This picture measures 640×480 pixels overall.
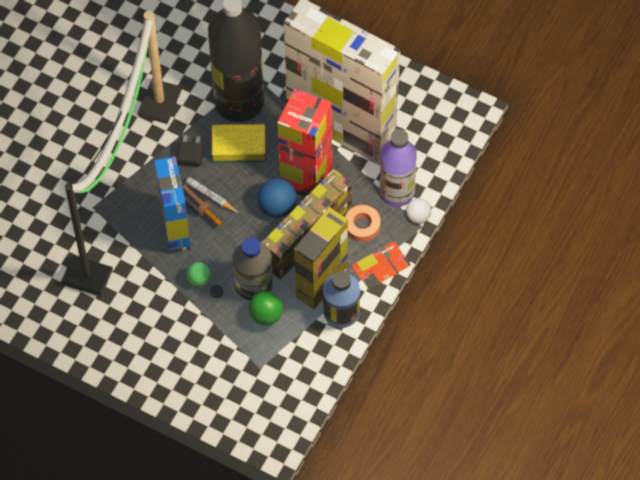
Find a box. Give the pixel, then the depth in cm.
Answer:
[320,256], 400.3 cm

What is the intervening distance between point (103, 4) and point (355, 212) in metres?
0.618

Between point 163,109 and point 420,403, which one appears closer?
point 163,109

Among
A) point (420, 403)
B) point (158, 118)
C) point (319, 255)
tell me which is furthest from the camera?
point (420, 403)

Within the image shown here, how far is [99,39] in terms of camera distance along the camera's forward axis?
4.389 meters

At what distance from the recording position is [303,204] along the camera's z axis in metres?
4.137

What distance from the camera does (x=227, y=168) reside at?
4269 millimetres

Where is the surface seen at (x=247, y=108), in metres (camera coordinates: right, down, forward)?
(-0.124, -0.226, 4.275)

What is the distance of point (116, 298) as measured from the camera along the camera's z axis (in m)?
4.158

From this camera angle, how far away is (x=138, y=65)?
4090mm

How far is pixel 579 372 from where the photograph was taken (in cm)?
477.4

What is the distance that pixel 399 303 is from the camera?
484.3 centimetres

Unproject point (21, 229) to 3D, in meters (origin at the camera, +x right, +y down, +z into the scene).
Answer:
(-0.506, -0.018, 4.218)

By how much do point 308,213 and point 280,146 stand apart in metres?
0.120

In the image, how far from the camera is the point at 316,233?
4006 millimetres

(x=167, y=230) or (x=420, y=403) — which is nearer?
(x=167, y=230)

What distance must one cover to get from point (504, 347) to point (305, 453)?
868mm

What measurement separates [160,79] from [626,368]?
1136 millimetres
